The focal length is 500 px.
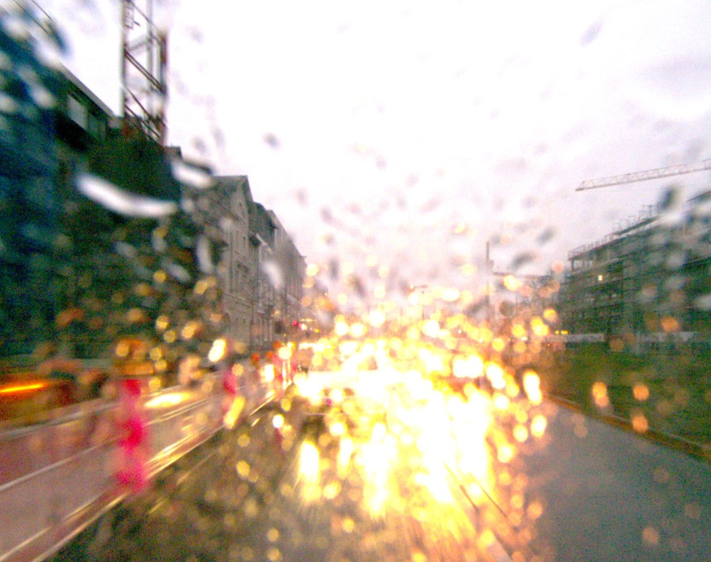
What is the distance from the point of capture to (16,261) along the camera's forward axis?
11.8m

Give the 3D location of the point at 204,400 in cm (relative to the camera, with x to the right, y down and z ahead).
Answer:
(-229, 181, 740)

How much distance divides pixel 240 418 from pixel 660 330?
7698 cm

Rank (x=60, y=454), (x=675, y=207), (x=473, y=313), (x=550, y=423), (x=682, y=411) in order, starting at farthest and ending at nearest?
(x=675, y=207) > (x=473, y=313) > (x=682, y=411) > (x=550, y=423) > (x=60, y=454)

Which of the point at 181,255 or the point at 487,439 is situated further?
the point at 181,255

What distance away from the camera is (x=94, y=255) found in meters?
9.80

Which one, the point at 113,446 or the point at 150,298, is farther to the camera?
the point at 150,298

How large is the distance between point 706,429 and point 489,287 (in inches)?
1344

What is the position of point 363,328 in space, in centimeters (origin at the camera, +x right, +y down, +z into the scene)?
(14, 93, 938)

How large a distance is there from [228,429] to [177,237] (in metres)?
4.26

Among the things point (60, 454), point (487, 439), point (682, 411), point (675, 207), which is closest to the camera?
point (60, 454)

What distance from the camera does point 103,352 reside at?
378 inches

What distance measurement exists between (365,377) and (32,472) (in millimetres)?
7695

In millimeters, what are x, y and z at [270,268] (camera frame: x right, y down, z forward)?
(-9536, -1117, 56542)

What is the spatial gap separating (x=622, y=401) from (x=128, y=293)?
10892 mm

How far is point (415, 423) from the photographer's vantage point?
31.4 ft

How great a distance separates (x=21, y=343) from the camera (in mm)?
14256

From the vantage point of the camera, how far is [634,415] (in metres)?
9.17

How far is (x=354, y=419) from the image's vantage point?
914 cm

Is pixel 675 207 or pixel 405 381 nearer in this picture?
pixel 405 381

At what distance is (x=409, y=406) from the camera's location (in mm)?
11801

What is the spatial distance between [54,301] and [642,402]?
55.4ft

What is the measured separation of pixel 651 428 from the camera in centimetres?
794
